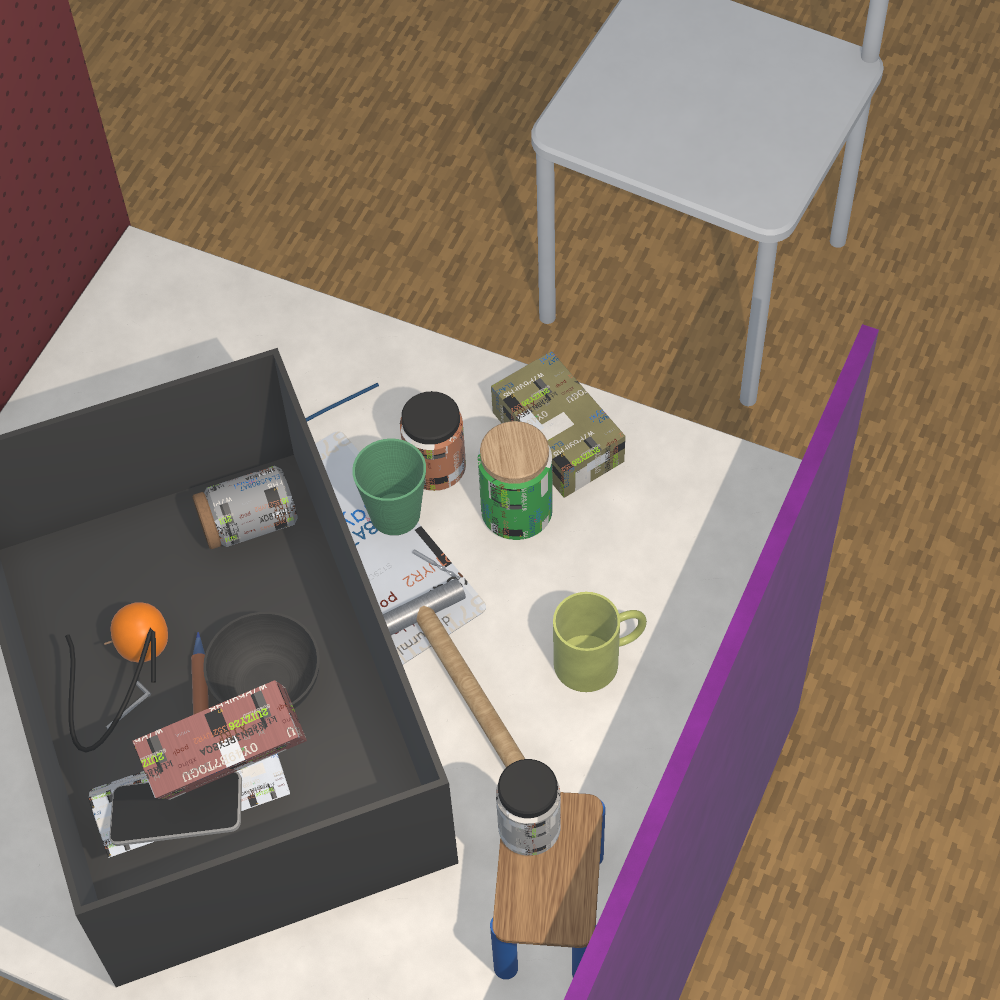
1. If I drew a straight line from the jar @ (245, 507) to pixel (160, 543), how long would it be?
about 0.13 m
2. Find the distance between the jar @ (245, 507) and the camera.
about 2.52 m
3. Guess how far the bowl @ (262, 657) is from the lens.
about 2.48 m
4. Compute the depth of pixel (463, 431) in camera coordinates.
about 2.56 m
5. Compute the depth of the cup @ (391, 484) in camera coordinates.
about 2.59 m
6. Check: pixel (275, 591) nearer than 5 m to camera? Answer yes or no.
yes
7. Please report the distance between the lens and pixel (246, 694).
about 2.17 m
